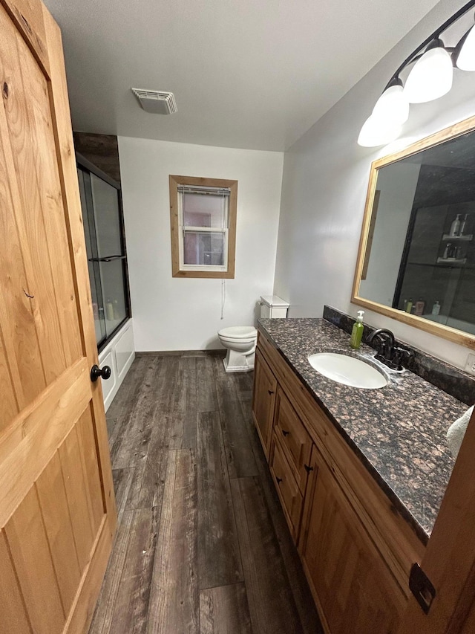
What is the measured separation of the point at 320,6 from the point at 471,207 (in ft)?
3.64

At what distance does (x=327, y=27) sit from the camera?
4.03ft

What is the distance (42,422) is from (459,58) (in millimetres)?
1834

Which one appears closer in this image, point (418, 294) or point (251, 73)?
point (418, 294)

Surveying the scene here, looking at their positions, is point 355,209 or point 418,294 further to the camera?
point 355,209

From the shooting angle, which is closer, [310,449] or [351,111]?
[310,449]

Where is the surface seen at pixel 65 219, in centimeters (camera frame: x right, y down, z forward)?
(-59, -33, 87)

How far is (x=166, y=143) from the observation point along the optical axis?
2.64 metres

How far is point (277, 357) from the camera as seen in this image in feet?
4.68

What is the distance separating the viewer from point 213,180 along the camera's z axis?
2.81m

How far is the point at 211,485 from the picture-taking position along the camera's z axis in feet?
5.06

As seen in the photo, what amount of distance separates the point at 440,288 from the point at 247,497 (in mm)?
1488

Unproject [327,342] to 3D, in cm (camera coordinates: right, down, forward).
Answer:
(54, 15, 151)

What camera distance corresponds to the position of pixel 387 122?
1178 millimetres

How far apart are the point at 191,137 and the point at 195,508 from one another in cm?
307

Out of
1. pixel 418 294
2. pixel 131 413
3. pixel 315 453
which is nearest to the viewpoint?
pixel 315 453

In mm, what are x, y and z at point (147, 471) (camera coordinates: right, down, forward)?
(-580, 993, 1628)

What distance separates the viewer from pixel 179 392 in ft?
8.11

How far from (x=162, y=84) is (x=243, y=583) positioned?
2840mm

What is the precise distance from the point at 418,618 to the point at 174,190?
125 inches

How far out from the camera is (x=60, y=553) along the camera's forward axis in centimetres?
81

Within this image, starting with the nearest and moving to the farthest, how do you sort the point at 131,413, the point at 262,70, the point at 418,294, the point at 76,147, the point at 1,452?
the point at 1,452
the point at 418,294
the point at 262,70
the point at 131,413
the point at 76,147

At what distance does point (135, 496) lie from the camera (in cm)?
147
